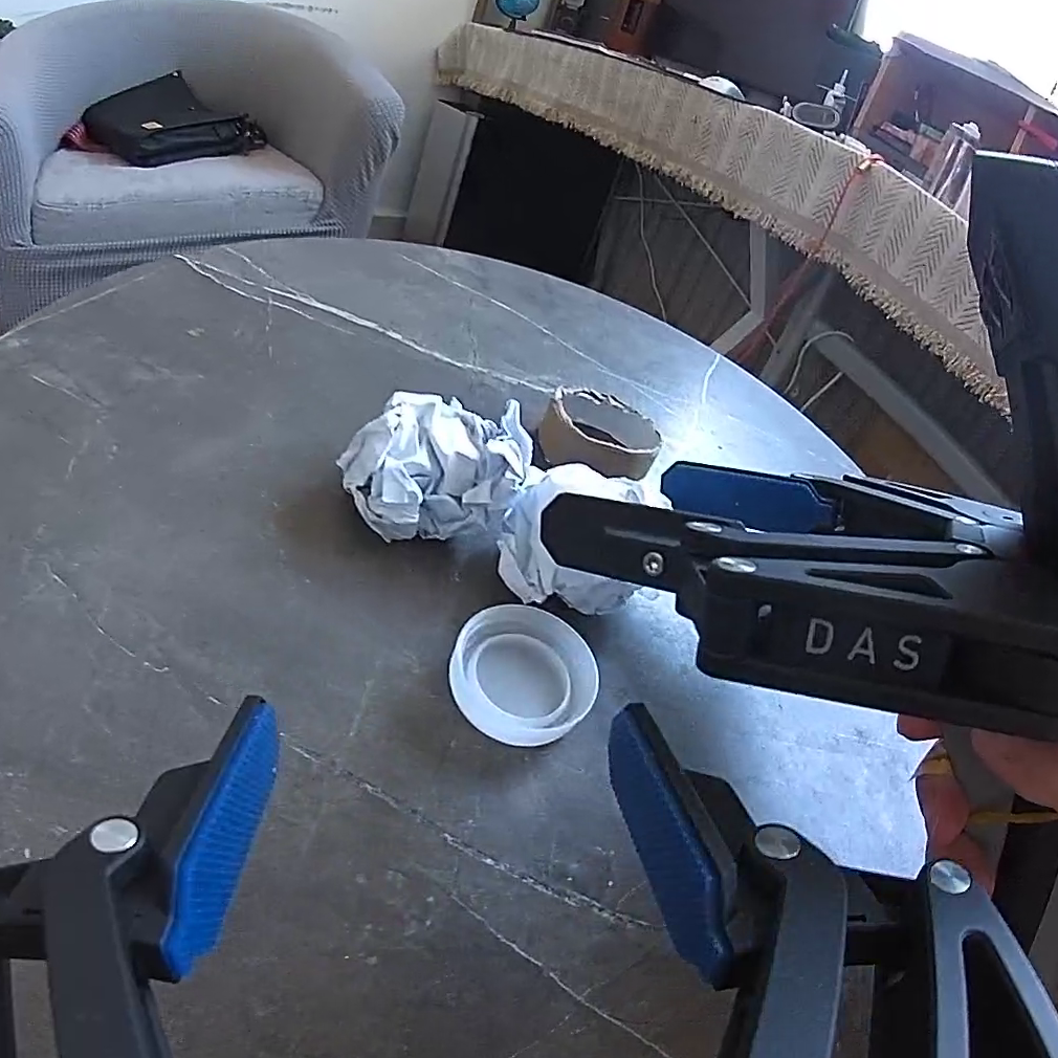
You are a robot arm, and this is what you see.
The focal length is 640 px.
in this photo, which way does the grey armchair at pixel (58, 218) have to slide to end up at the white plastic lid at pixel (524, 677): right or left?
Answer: Right.
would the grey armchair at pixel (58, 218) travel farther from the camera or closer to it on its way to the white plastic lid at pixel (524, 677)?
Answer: Closer.
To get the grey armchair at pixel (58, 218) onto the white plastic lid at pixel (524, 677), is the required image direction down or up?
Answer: Down.
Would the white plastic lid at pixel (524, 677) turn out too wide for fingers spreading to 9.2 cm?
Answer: No.
